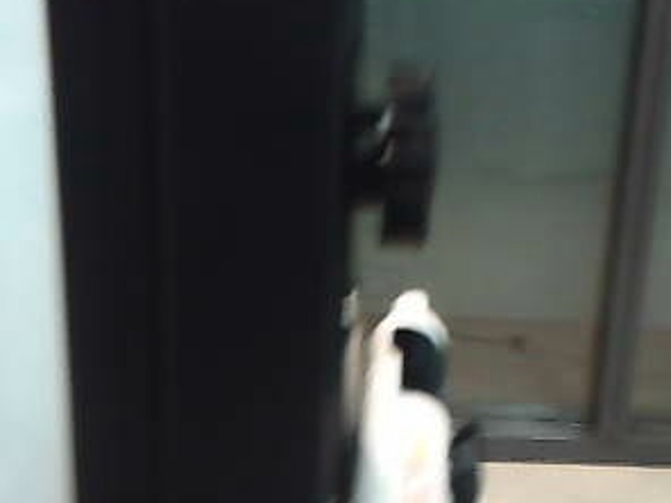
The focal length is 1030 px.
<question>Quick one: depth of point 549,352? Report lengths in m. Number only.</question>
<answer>1.860</answer>
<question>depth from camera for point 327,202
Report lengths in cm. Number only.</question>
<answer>12.2</answer>
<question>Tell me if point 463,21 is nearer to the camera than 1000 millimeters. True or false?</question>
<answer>False</answer>
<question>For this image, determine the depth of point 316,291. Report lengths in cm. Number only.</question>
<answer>12.5</answer>
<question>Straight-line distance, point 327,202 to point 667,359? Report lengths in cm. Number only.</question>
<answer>183.4</answer>
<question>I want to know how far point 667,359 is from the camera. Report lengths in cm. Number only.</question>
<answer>183.9</answer>
